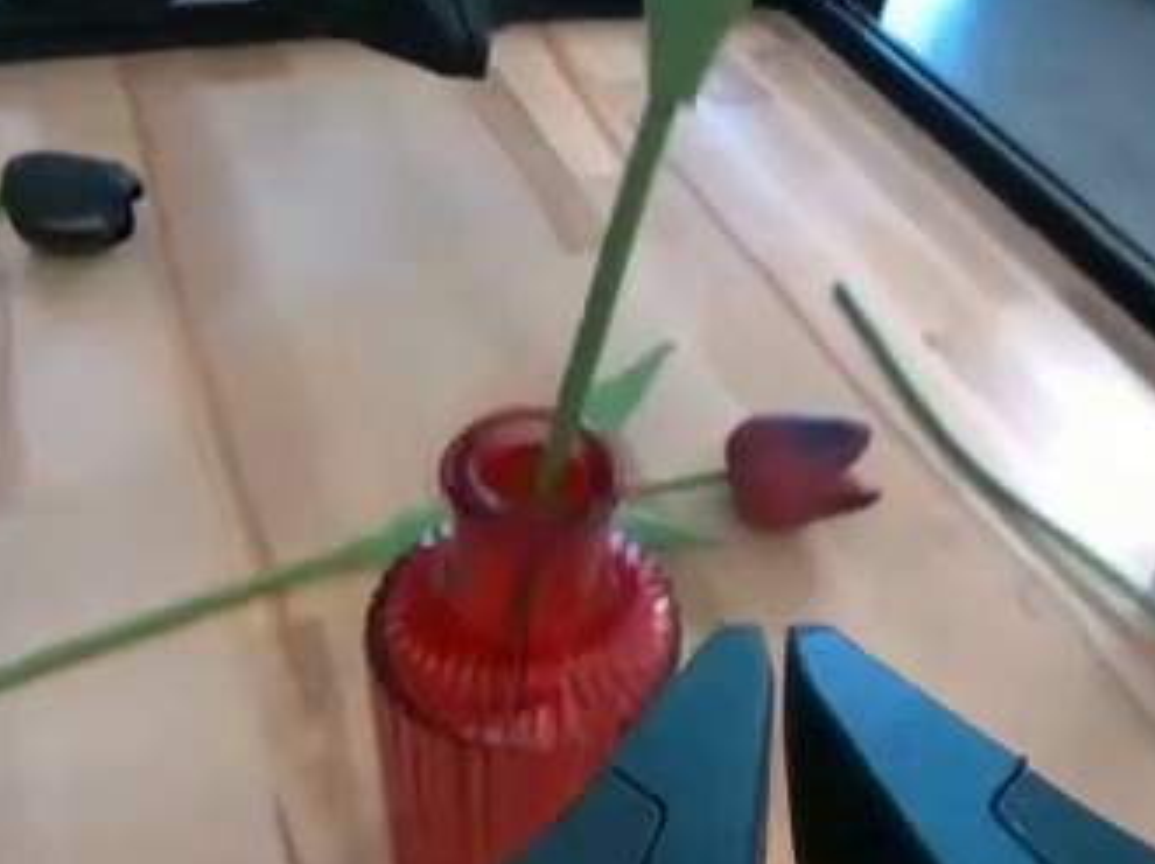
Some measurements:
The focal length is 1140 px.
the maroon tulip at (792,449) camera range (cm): 33.6
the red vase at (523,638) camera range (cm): 19.2
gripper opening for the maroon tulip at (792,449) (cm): 3.6
